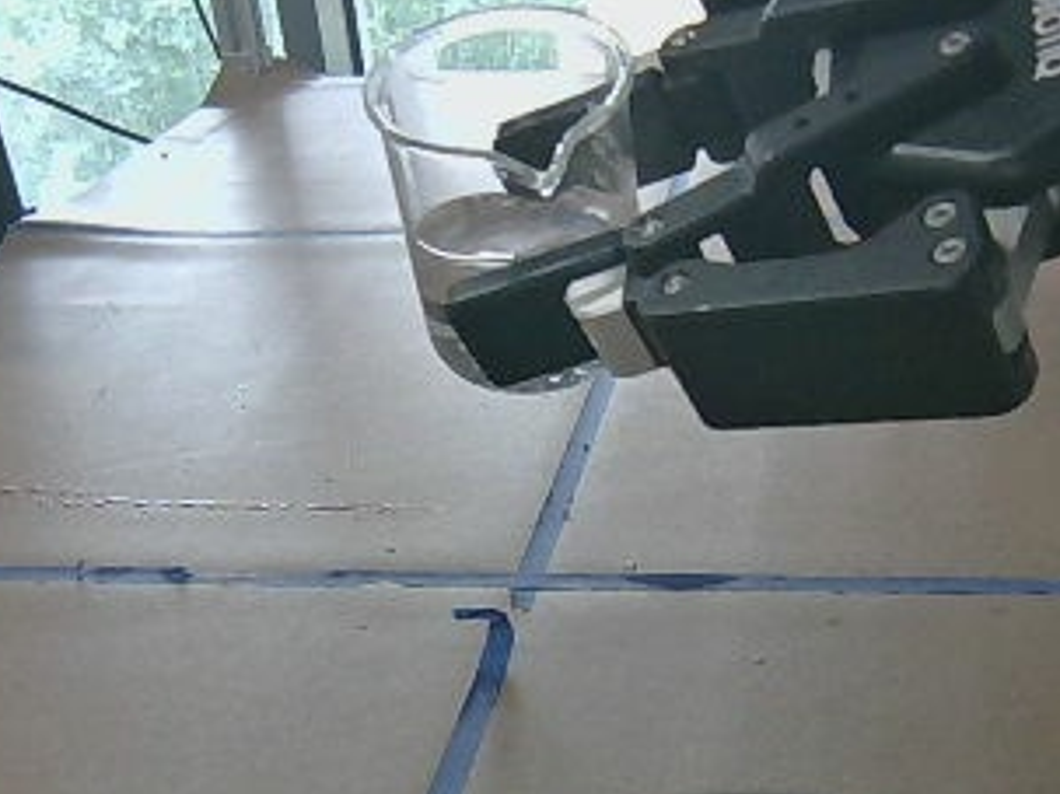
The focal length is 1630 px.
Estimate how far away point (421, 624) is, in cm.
57.0
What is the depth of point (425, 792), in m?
0.486
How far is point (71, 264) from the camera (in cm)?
94.3
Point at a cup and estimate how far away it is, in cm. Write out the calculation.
Position in the image: (484, 208)
Opposite edges: (404, 219), (630, 156)
Size in the image = sqrt((630 - 404)**2 + (219 - 156)**2) = 235 px
True size ~ 4.1 cm
Depth = focal length * true size / size in the image = 1630 * 4.1 / 235 = 28.4 cm
